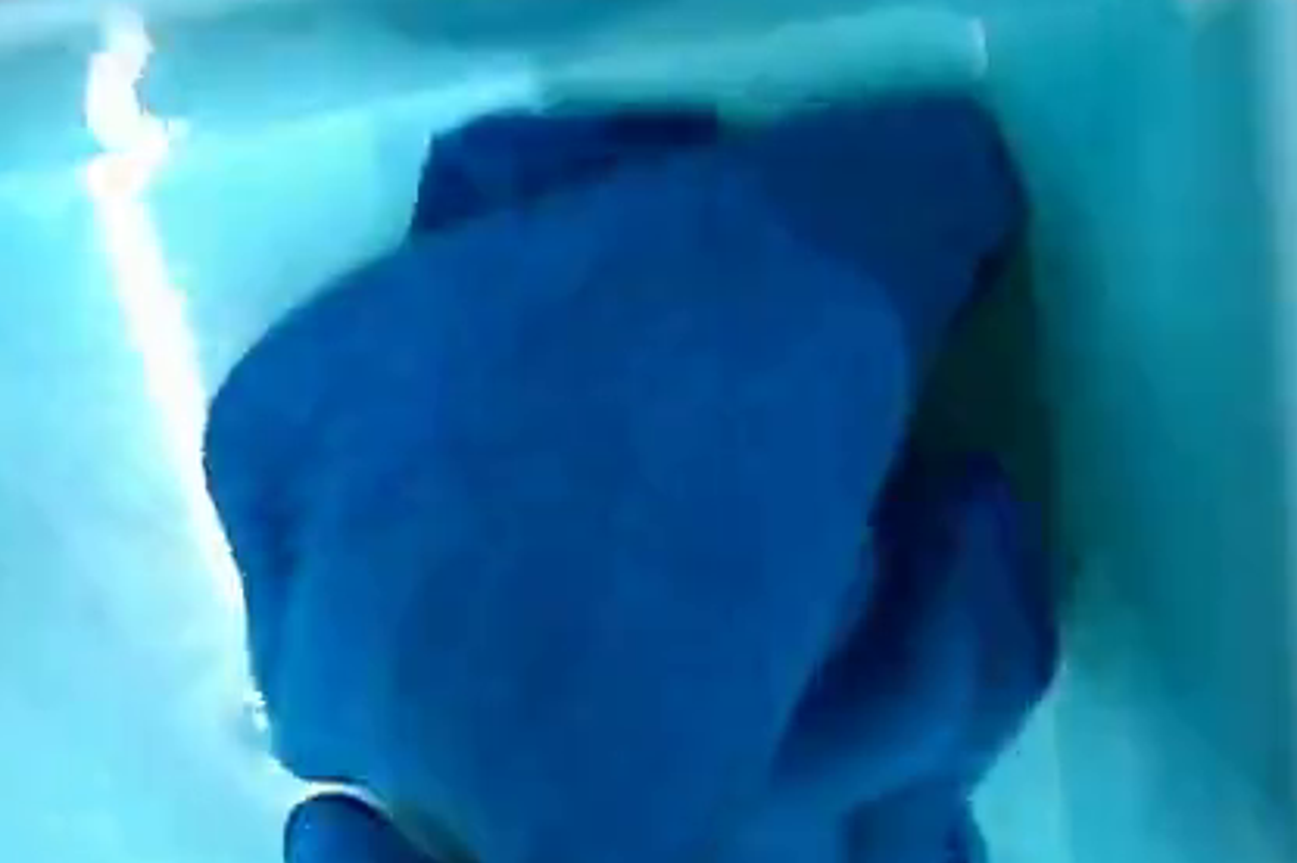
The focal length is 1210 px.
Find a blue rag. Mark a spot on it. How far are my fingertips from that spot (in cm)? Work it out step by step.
Where the fingertips would meet: at (655, 830), depth ≈ 15.6 cm
Blue rag: at (615, 590), depth ≈ 14.8 cm
Forward = object depth - fingertip depth = 14.8 - 15.6 = -0.8 cm
Right of the fingertips ≈ -0.4 cm
Down from the fingertips ≈ -3.2 cm
Straight-line distance = √(forward² + right² + down²) = √((-0.8)² + (-0.4)² + (-3.2)²) = 3.3 cm
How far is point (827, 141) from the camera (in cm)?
19.2
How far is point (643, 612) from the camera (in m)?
0.146
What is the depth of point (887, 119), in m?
0.198
